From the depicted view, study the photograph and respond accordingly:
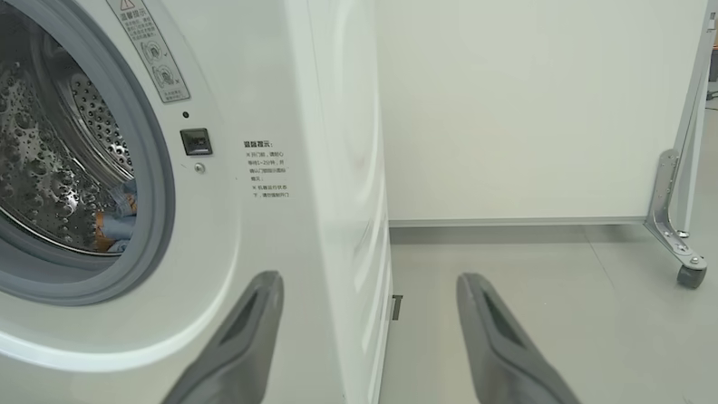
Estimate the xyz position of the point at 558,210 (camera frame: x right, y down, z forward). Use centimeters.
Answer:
(48.1, 2.3, 109.9)

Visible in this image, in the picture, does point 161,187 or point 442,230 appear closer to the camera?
point 161,187

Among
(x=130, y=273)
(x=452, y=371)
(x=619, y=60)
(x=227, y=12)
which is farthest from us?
(x=619, y=60)

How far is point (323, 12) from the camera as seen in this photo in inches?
15.58

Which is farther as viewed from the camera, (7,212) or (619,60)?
(619,60)

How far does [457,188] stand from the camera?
1102 millimetres

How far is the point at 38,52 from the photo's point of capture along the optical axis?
75.2cm

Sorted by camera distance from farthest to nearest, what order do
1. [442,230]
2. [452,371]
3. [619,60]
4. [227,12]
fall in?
[442,230] → [619,60] → [452,371] → [227,12]

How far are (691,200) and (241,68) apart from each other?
1.16 meters

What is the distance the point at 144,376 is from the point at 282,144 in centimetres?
31.5

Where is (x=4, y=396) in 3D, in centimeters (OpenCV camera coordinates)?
(-44.4, 23.9, 51.3)

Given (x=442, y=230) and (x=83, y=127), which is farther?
(x=442, y=230)

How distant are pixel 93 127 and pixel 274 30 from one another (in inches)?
25.88

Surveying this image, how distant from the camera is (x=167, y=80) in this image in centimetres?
35.4

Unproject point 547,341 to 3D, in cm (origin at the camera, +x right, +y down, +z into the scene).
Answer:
(34.3, 25.5, 79.0)

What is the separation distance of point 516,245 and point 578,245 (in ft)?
0.49

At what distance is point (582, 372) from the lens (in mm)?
708

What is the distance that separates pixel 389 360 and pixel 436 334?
4.58 inches

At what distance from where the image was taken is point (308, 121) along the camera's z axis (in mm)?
341

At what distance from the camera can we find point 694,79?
96.8cm

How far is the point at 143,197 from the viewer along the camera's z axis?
0.39 metres

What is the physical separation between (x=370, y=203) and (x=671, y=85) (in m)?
0.75

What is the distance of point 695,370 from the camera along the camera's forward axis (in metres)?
0.69
